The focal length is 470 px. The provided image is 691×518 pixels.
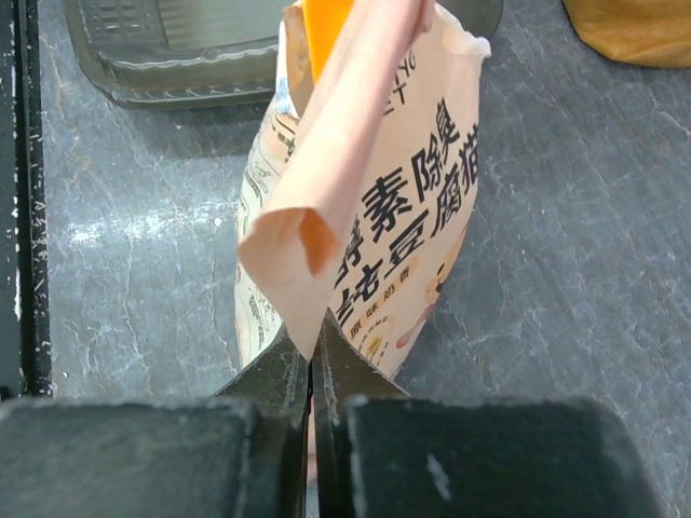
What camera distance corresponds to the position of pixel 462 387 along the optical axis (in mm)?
389

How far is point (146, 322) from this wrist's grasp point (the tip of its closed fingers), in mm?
282

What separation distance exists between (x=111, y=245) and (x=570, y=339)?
40.1cm

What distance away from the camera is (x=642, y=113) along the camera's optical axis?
1.483 ft

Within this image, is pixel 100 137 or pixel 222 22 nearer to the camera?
pixel 222 22

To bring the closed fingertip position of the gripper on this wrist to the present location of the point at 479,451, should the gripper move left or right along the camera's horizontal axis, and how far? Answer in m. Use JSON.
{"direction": "right", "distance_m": 0.020}

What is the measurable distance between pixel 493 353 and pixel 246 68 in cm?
30.3

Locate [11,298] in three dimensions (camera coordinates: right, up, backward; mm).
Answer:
(-284, -33, -375)

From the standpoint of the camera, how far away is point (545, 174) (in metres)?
0.433

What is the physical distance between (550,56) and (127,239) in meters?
0.430

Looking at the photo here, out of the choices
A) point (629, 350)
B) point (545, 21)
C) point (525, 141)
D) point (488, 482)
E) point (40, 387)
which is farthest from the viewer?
point (545, 21)

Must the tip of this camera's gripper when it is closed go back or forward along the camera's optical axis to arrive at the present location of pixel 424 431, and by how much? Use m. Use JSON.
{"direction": "back", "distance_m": 0.115}

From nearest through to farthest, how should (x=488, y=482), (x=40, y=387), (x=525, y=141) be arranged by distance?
(x=488, y=482), (x=40, y=387), (x=525, y=141)

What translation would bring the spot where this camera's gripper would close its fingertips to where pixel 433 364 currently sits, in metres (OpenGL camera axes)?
(0.084, -0.069, -0.242)

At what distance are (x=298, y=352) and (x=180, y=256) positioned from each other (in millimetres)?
322

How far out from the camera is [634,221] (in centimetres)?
43.0

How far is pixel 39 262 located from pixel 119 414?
431 mm

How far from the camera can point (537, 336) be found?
40.2cm

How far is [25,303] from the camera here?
0.377 metres

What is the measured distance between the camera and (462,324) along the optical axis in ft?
1.312

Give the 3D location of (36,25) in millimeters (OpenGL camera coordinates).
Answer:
(-301, 228, -432)

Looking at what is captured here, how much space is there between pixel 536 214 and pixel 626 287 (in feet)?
0.326

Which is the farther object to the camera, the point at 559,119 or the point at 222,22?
the point at 559,119

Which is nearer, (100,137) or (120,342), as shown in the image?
(120,342)

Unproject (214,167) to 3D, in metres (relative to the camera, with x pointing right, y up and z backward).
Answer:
(-0.118, 0.082, -0.412)

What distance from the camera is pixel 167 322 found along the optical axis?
15.05 inches

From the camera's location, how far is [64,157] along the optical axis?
0.405m
